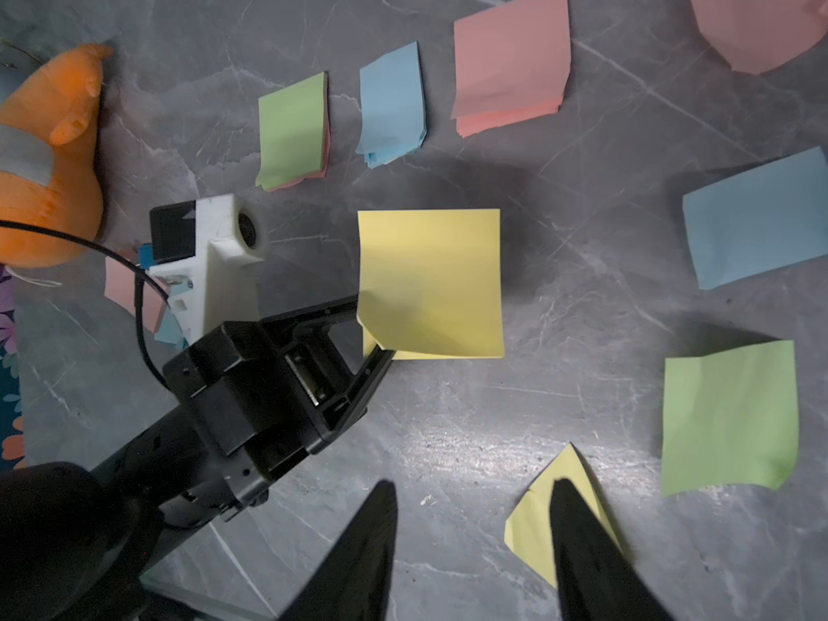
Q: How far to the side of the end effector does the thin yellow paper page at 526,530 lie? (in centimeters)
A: 4.1 cm to the right.
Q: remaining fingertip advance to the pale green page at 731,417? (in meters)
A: 0.084 m.
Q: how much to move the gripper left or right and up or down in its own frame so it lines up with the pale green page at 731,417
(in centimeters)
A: 14.5 cm to the right / 5.2 cm down.
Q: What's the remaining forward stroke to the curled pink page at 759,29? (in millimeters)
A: 164 mm.
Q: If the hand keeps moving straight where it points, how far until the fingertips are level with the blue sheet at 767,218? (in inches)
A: 4.7 in.
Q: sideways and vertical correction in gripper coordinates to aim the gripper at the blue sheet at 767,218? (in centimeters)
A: 15.5 cm to the right / 4.1 cm up.
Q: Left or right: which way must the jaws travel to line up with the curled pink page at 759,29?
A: Right.
